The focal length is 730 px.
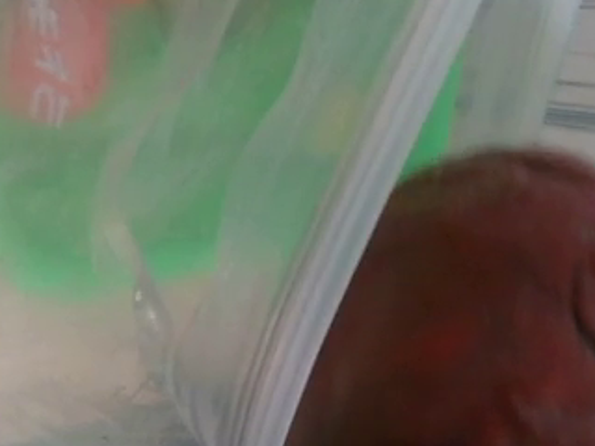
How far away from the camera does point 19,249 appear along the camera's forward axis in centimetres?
33.9

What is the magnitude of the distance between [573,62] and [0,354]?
0.62 m

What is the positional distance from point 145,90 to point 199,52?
0.105 feet

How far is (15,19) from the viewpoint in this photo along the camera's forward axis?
0.32 metres

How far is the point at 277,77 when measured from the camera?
0.35m

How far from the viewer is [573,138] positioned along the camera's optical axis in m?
0.75

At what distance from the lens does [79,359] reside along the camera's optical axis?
0.36m

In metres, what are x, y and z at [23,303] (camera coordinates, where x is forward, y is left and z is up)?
(0.345, 0.135, -0.040)

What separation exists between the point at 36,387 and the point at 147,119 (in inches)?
5.74

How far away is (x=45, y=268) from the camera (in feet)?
1.14

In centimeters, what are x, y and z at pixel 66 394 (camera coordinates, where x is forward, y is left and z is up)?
(36.0, 11.9, -8.8)

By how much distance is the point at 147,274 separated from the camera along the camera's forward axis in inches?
14.33

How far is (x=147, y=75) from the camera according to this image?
0.35 meters

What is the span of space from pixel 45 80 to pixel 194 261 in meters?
0.11

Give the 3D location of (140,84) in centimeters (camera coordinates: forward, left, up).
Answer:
(34.9, 7.7, 6.7)

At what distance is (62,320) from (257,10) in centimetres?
18.0

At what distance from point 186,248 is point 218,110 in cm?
7.1

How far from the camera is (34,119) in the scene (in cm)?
33.3
